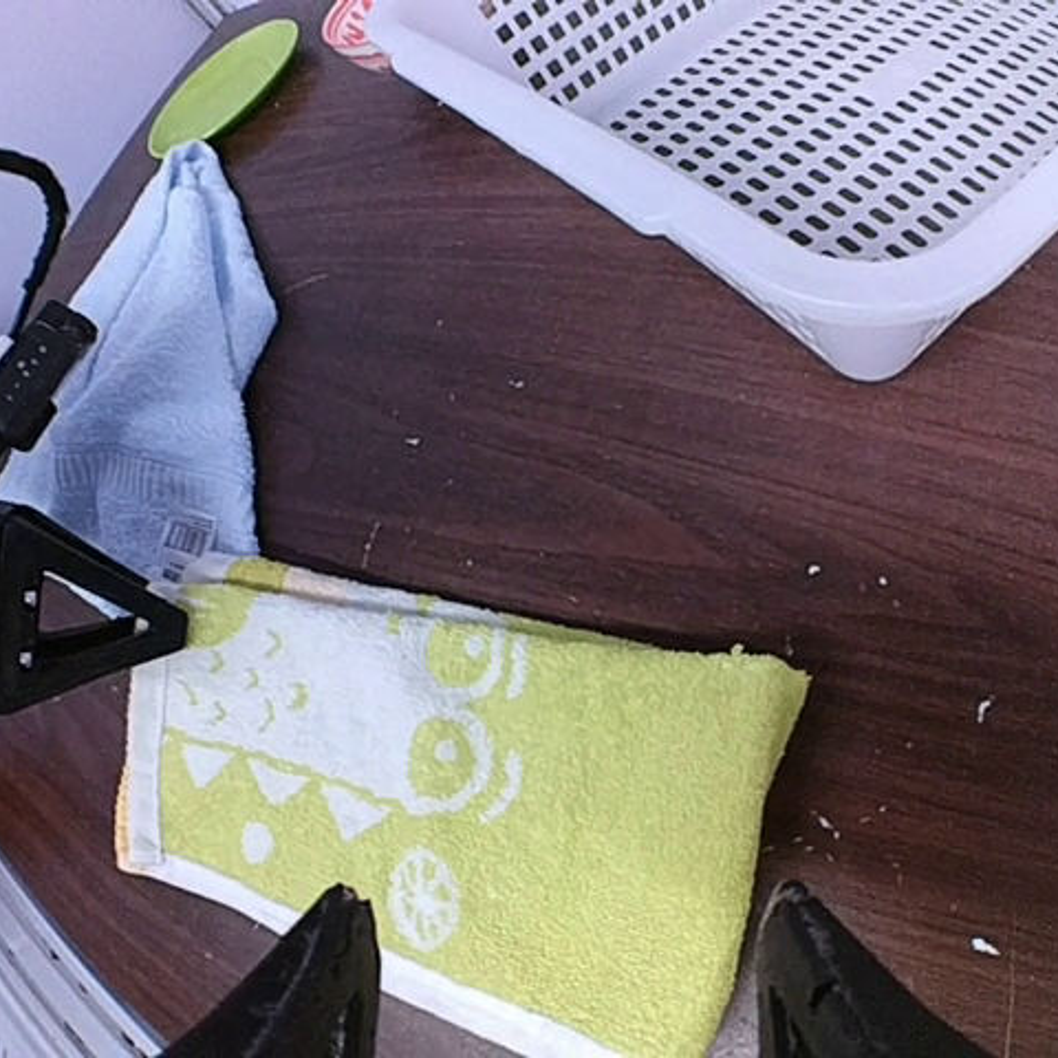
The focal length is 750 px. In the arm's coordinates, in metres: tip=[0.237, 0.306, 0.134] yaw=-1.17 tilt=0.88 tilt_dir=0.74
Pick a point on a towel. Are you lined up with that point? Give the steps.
Towel: pixel (536, 794)
Spot straight below the gripper: (712, 871)
Error right in the image ~ -0.051 m
Error up in the image ~ 0.024 m
Image right, in the arm's axes = (cos(yaw), sin(yaw)) = (cos(-1.17), sin(-1.17)) = (0.390, -0.921)
Image up, in the arm's axes = (-sin(yaw), cos(yaw)) = (0.921, 0.390)
Move = error right * image right + error up * image up = -0.051 * (0.390, -0.921) + 0.024 * (0.921, 0.390) = (0.002, 0.056) m
Goal = tip + move = (0.237, 0.306) + (0.002, 0.056) = (0.239, 0.362) m
Length of the move = sqrt(0.002**2 + 0.056**2) = 0.056 m
Lined up (within 0.02 m)? 0.056 >= 0.02, so no
